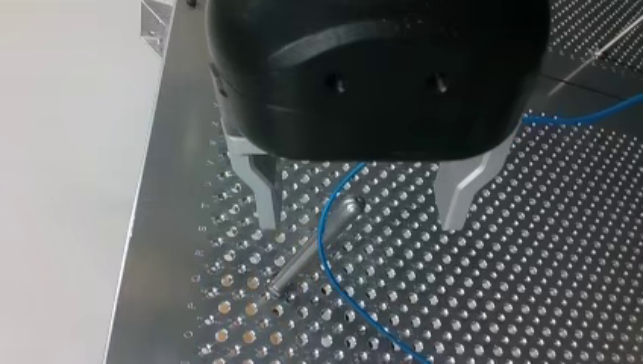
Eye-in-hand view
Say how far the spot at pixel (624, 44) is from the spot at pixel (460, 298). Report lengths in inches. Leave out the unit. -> 22.8
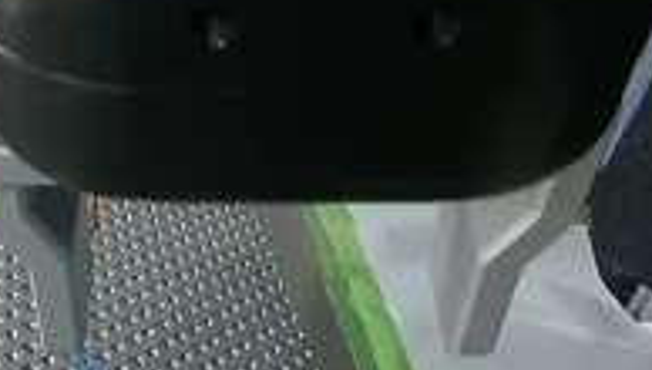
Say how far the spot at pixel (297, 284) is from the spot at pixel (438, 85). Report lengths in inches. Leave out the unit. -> 24.2
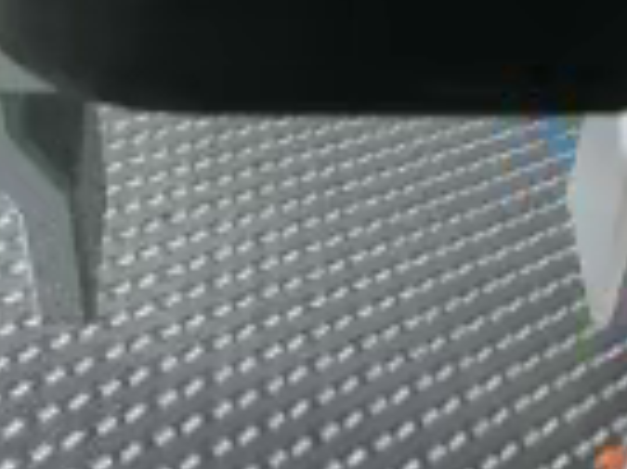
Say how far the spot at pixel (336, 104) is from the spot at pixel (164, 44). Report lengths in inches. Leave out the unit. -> 0.5
